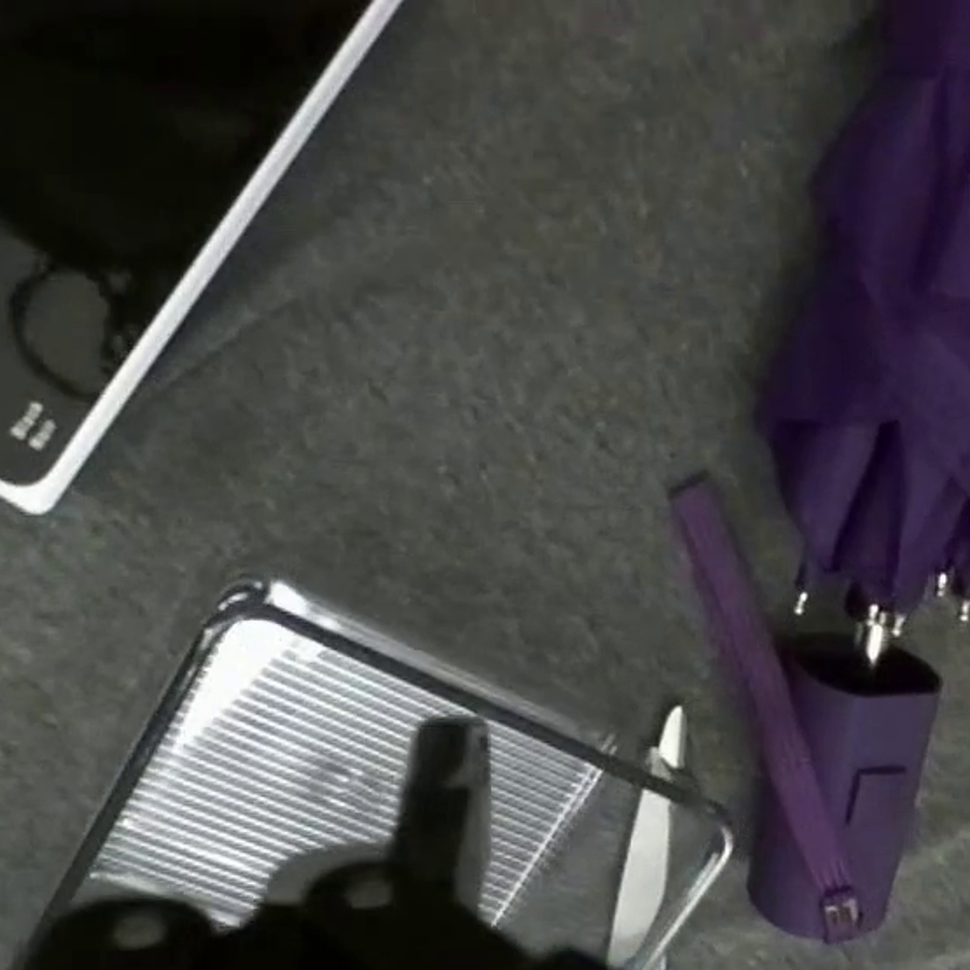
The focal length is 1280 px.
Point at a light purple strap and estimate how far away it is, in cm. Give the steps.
Pixel: (708, 539)
Edge pixels: (686, 483), (853, 935)
Apparent size = √((853 − 686)² + (935 − 483)²) = 482 px
Actual size ≈ 12.8 cm
Distance from the camera = focal length × actual size ÷ apparent size = 1280 × 12.8 ÷ 482 = 34.0 cm
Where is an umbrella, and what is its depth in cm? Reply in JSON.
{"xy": [948, 364], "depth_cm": 25.7}
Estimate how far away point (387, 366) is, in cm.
28.6
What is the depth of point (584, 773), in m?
0.340
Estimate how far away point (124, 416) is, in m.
0.277
